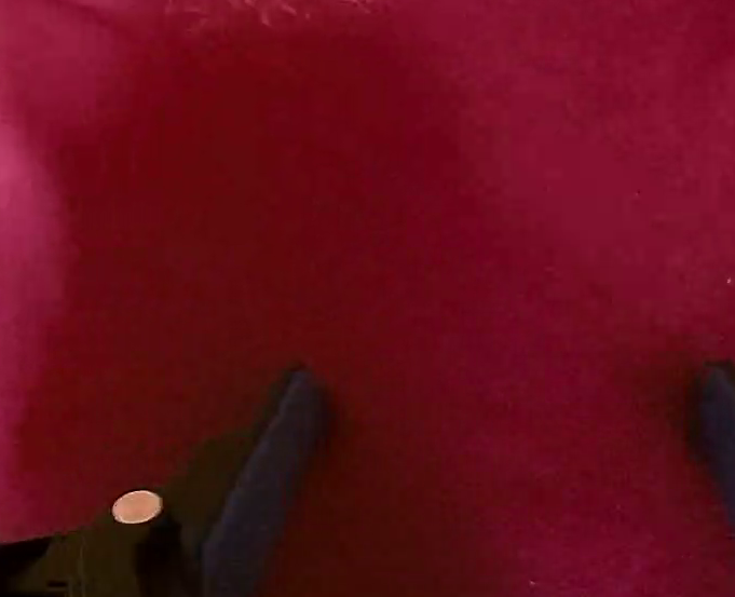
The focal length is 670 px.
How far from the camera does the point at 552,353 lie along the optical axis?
0.124 metres

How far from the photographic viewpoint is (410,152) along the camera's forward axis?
156 millimetres

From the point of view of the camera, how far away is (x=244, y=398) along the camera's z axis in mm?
133

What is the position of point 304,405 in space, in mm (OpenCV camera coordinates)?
(-11, 19, 117)

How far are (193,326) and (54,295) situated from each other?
4.6 cm

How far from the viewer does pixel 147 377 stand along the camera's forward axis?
0.463 feet

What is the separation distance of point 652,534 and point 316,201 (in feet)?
0.335

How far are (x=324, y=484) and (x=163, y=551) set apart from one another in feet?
0.150

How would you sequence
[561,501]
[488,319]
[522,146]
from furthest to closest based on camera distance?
[522,146], [488,319], [561,501]

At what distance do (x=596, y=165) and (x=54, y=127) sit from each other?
160 millimetres

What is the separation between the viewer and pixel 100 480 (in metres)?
0.130

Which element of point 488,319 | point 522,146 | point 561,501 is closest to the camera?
point 561,501

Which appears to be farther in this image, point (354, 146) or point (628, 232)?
point (354, 146)

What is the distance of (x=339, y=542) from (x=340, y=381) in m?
0.032

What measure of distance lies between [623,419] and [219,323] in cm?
8.5

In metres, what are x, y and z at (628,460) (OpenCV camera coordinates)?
(0.045, 0.030, 0.109)

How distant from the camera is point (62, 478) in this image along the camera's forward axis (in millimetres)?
133

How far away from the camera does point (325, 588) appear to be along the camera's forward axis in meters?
0.111

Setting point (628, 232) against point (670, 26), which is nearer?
point (628, 232)

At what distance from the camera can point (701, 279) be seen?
0.407 ft

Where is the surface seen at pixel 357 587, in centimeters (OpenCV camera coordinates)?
(-0.4, 5.1, 11.0)

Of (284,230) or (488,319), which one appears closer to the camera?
(488,319)

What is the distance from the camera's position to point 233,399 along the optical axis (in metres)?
0.134
